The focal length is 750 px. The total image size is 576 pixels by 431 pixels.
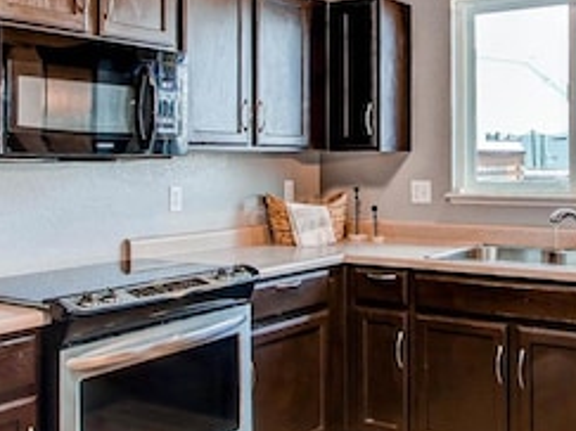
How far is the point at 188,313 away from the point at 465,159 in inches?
67.4

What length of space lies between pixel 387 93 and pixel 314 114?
1.28 ft

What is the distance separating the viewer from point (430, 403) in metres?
3.18

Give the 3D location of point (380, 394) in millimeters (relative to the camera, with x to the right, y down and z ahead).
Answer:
(421, 776, 3339)

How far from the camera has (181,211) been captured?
3.55 meters

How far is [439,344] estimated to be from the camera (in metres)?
3.14

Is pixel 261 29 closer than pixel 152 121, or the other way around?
pixel 152 121

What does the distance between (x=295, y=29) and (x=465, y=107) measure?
94cm

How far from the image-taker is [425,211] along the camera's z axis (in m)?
3.83

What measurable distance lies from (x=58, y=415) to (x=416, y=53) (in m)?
2.42

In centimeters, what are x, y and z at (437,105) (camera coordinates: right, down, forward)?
(78, -57, 377)

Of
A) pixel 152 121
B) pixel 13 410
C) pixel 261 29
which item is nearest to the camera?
pixel 13 410

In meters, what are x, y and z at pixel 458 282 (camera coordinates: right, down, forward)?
(0.71, 0.28, 3.05)

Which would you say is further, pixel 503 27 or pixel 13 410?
pixel 503 27

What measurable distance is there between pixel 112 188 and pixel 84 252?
0.28 meters

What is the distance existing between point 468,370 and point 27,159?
185 centimetres

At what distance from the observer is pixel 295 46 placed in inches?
145

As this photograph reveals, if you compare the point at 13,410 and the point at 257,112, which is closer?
the point at 13,410

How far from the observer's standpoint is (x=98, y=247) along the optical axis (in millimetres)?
3224

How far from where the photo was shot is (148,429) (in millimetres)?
2595

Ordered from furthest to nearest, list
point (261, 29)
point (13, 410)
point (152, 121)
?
1. point (261, 29)
2. point (152, 121)
3. point (13, 410)

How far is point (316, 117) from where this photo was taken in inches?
150

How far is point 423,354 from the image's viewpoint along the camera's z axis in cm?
319
